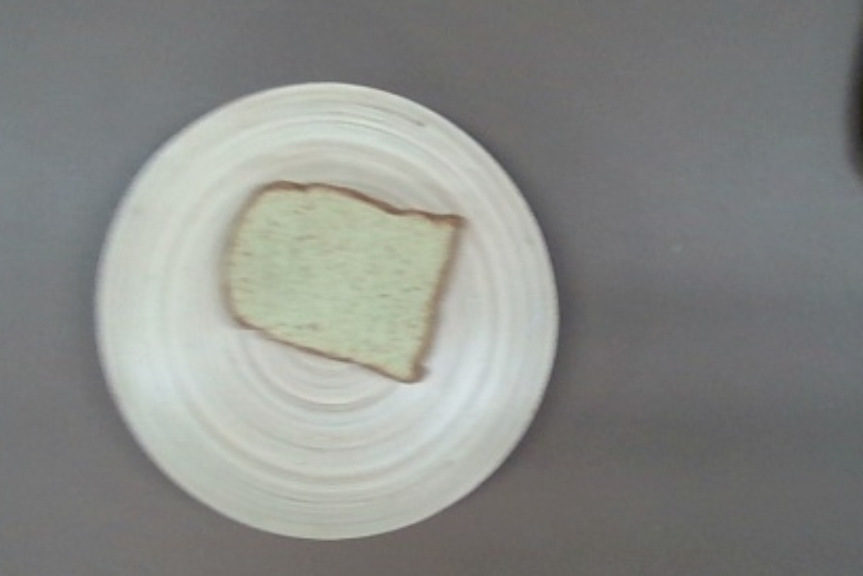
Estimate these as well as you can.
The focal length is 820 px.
From the image, the width of the toast is estimated at 15 cm.
Relative to the camera, the plate sits at a depth of 56 cm.
